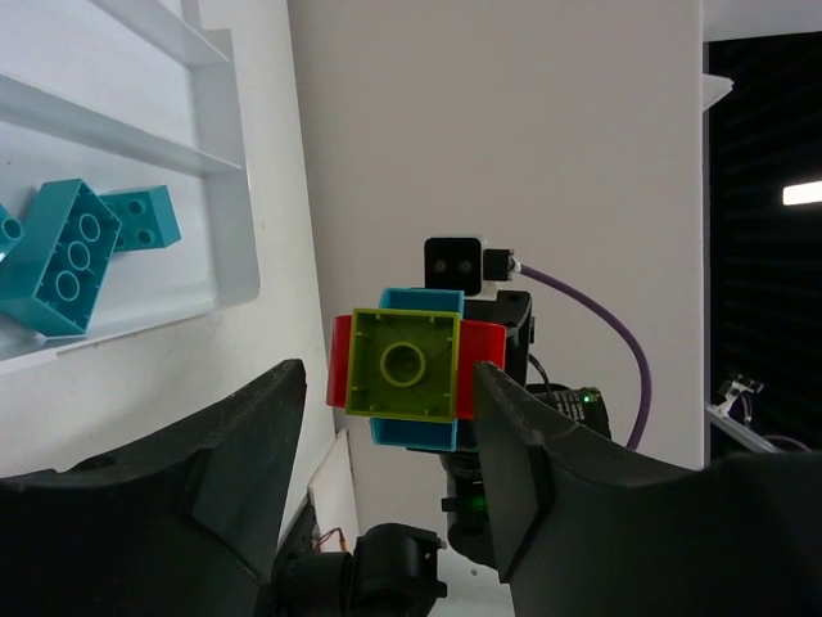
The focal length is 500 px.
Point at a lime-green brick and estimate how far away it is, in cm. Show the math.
Position in the image: (403, 350)
Opposite edges: (400, 417), (406, 310)
Size in the image = √((406 - 400)² + (417 - 310)²) = 107 px
Actual size ≈ 3.3 cm
Depth = focal length × actual size / size in the image = 500 × 3.3 / 107 = 15.4 cm
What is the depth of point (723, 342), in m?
3.715
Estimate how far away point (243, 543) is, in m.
0.094
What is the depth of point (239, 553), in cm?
9.1
